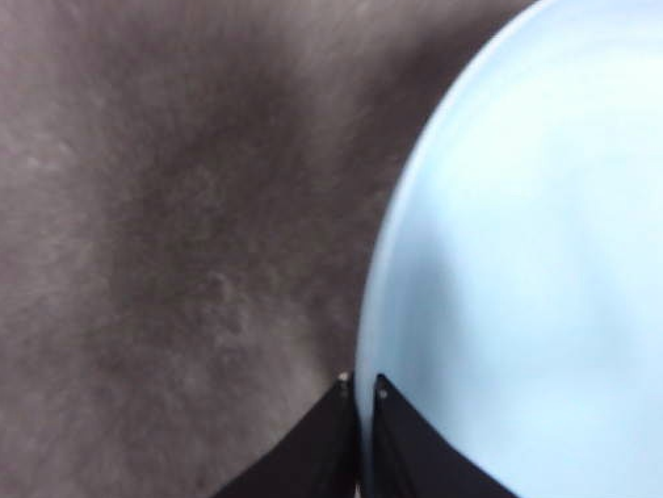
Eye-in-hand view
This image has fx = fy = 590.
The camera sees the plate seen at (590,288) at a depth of 16.7 centimetres.
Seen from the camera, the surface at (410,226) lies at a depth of 14.6 centimetres.
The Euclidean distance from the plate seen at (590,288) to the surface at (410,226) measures 6.1 centimetres.
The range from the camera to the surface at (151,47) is 19.6 centimetres.
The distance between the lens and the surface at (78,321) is 18.1 centimetres.
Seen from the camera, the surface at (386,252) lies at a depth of 13.0 centimetres.
